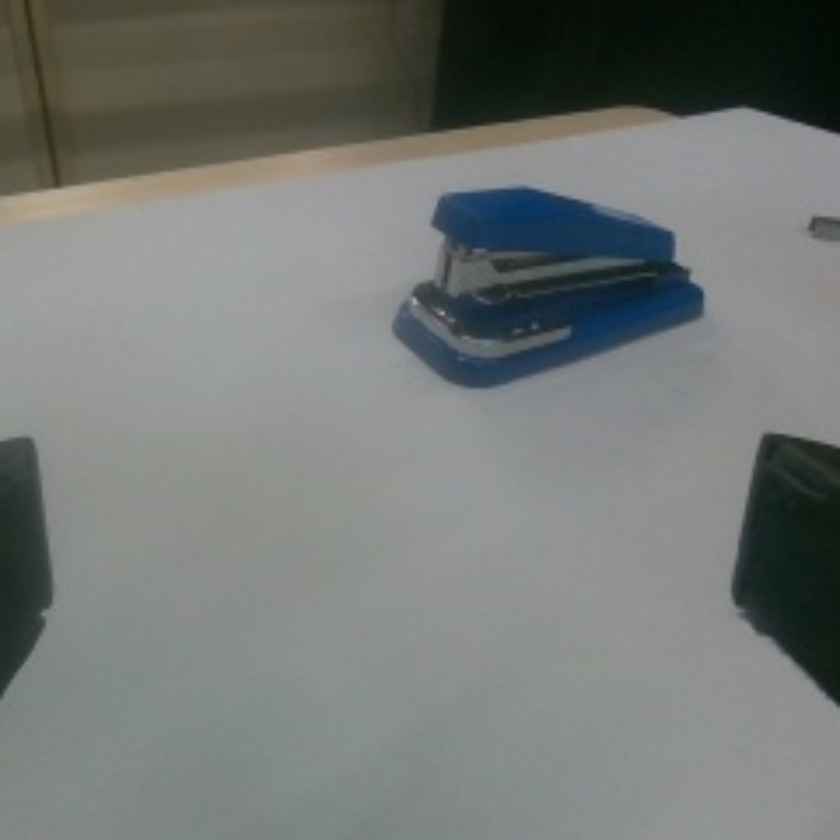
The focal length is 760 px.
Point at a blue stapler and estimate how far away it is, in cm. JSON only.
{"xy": [561, 281], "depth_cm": 29.6}
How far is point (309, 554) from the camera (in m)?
0.211
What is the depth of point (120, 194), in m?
0.482
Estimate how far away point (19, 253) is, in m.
0.355
